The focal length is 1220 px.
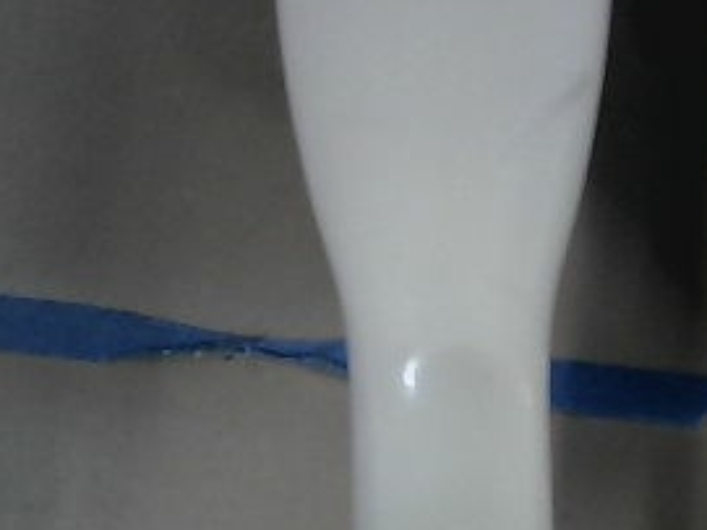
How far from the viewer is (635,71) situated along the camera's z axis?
209 millimetres

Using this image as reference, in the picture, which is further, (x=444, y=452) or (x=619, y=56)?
(x=619, y=56)

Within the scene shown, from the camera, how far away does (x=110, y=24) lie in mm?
204

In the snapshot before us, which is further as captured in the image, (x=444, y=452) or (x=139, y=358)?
(x=139, y=358)

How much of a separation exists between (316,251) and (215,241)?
0.057ft

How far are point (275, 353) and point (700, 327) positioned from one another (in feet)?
0.25

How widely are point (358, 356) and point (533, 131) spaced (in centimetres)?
3.3

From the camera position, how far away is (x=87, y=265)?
0.693 feet

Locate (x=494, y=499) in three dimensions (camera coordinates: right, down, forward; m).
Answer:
(0.016, 0.026, 0.135)

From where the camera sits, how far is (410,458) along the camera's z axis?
137 millimetres

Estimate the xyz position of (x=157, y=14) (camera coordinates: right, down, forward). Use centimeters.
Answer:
(-3.2, -4.0, 20.4)

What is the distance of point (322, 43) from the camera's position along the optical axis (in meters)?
0.15

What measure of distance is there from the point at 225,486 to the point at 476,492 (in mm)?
92

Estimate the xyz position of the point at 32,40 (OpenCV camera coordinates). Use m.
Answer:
(-0.052, -0.036, 0.205)

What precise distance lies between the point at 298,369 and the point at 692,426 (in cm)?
7.3

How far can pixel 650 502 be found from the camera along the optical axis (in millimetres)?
222

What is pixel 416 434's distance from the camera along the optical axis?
13.7 cm

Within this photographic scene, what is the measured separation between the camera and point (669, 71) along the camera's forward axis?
0.21 meters

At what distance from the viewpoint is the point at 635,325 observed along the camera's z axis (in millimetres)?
216

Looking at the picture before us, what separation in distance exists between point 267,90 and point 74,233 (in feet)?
0.13
